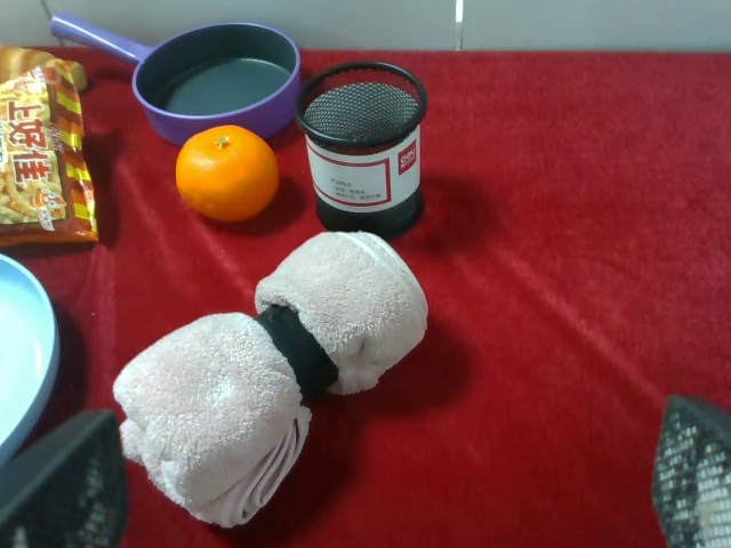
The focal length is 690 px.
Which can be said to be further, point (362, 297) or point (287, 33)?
point (287, 33)

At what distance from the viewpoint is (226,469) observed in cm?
34.2

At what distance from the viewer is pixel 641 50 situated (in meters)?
0.645

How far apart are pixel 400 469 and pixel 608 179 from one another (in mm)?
279

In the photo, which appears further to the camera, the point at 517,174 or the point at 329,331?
the point at 517,174

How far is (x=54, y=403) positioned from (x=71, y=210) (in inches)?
5.80

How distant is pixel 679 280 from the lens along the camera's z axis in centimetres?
46.2

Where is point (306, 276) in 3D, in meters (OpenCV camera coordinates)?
(-0.034, 0.001, 0.386)

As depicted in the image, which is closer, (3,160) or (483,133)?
(3,160)

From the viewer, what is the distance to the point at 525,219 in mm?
507

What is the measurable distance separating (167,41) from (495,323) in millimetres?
400

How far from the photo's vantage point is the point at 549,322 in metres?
0.447

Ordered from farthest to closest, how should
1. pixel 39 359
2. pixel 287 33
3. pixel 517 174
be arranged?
pixel 287 33
pixel 517 174
pixel 39 359

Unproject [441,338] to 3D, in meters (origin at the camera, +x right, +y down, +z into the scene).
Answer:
(0.047, 0.041, 0.444)

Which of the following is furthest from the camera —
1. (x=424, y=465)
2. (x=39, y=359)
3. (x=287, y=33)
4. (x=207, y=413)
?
(x=287, y=33)

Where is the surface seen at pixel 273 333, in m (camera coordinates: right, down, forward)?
(-0.051, 0.032, 0.376)

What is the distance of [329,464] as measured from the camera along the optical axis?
0.395m

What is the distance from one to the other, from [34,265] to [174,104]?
0.200 m

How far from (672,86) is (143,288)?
1.511 ft

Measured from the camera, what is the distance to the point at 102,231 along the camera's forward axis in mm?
528

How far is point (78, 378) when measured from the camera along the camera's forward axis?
17.47 inches

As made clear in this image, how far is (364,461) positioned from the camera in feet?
1.295

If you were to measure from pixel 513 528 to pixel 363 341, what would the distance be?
124 mm
